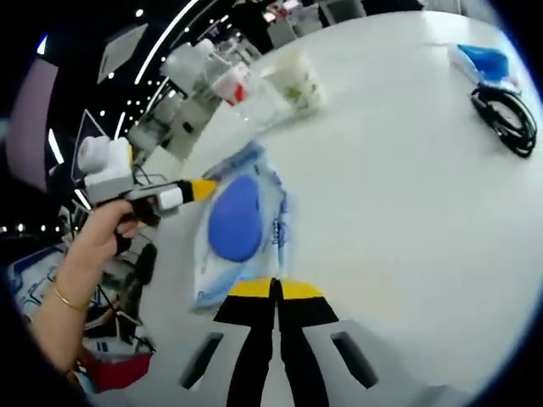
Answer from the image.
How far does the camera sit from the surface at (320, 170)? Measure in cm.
~16.9 cm.

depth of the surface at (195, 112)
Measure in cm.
~376.9 cm.

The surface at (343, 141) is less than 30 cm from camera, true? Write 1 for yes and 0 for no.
1

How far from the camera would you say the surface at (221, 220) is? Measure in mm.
~202 mm.

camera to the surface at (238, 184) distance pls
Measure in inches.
~8.6 in.

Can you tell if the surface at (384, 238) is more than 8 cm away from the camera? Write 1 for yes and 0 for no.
1

